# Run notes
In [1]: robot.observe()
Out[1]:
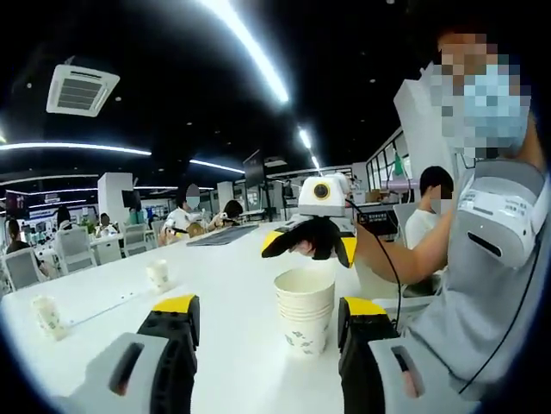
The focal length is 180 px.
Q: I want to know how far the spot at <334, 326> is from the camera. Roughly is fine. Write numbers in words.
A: Twenty-five centimetres
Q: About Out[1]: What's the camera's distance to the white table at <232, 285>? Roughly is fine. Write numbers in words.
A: Forty-seven centimetres
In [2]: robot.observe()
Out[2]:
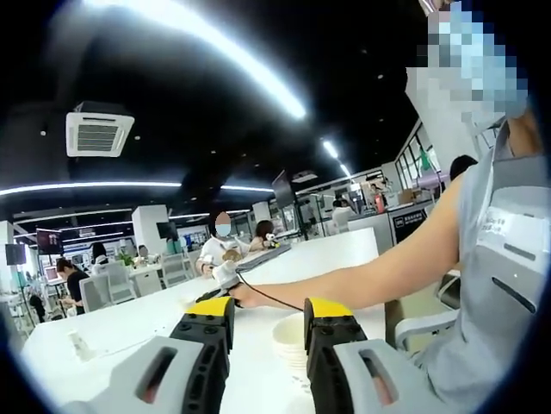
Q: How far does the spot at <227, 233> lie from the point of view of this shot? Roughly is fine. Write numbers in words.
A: One hundred seventy-five centimetres
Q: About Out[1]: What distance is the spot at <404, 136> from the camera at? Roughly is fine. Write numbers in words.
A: Three hundred fifty-two centimetres
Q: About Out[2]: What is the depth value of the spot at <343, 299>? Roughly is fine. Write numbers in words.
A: Thirty-one centimetres
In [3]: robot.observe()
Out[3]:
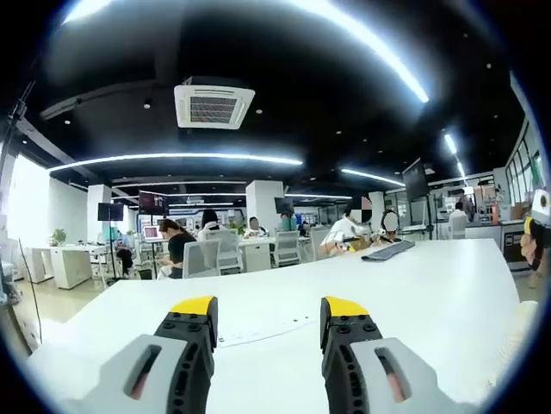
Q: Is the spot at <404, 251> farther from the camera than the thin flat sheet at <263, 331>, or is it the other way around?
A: The spot at <404, 251>
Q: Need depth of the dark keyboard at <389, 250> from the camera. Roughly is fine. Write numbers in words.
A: One hundred ten centimetres
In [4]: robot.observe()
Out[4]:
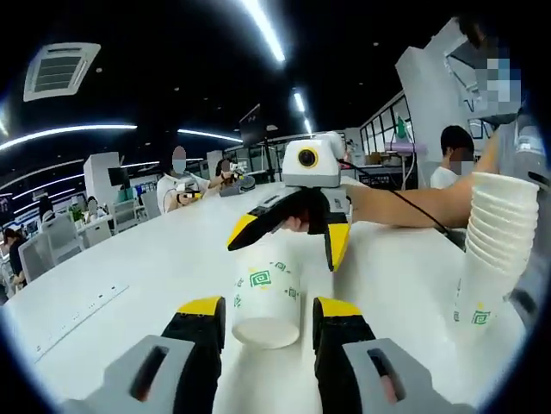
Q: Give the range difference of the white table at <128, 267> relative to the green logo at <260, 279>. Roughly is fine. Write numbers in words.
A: Seventeen centimetres
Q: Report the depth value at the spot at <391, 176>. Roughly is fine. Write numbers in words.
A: Two hundred fifty-five centimetres
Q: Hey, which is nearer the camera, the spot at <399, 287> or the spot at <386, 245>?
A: The spot at <399, 287>
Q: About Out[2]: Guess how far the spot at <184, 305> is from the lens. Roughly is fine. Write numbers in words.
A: Forty-six centimetres
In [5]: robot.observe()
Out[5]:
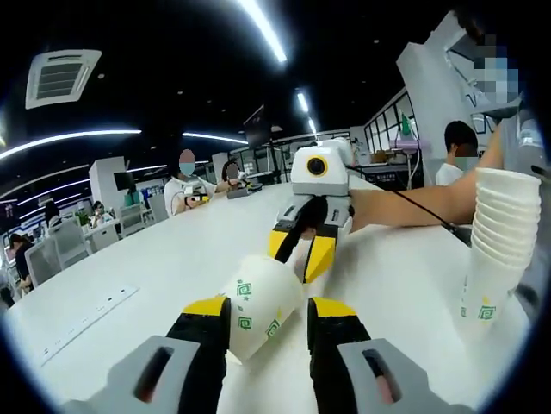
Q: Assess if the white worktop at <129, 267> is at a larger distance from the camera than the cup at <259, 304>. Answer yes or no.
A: Yes
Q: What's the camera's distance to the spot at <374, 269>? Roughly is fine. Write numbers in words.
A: Twenty-one centimetres
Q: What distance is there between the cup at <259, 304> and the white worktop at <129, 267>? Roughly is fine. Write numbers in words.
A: Forty-two centimetres
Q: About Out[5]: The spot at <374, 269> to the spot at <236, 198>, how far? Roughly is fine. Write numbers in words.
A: One hundred seven centimetres
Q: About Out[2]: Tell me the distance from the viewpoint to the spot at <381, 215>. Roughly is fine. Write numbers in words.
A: Two hundred fifty-six centimetres
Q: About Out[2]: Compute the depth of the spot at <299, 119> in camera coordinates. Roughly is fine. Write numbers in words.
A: Three hundred nine centimetres
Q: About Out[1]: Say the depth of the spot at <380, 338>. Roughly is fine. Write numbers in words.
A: Six centimetres
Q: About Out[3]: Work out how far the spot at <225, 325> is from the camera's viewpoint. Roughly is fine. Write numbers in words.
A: Thirty-nine centimetres
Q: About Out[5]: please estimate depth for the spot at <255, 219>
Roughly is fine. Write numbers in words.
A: Fifty-eight centimetres
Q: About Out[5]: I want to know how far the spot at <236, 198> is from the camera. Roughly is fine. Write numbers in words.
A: One hundred nineteen centimetres
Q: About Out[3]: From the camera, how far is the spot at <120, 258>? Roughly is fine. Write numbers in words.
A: Three hundred forty-nine centimetres
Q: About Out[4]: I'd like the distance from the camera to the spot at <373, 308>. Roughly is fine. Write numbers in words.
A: Fifteen centimetres
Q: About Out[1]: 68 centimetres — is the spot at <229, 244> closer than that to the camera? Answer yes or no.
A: No
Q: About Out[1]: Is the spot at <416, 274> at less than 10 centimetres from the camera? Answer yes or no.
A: No
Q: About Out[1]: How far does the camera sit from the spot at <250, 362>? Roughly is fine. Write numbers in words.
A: Nineteen centimetres
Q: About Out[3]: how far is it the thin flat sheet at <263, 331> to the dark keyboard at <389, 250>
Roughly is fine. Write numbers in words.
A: One hundred twelve centimetres
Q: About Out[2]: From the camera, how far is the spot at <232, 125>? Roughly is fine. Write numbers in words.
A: Two hundred eighty-five centimetres
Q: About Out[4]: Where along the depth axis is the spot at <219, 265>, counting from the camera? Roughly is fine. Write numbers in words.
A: Thirty centimetres
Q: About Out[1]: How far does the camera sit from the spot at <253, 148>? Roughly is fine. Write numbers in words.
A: Five hundred three centimetres
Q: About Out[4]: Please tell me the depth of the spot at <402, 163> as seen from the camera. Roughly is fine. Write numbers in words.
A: Two hundred twenty-seven centimetres
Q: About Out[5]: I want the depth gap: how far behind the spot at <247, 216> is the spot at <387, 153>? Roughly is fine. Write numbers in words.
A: Two hundred fifteen centimetres
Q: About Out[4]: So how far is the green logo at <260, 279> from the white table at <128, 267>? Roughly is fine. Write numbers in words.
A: Thirty-seven centimetres
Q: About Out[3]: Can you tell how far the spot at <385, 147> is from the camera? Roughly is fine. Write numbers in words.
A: Three hundred sixty-six centimetres
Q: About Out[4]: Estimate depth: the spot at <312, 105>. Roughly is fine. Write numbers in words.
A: Four hundred forty-nine centimetres
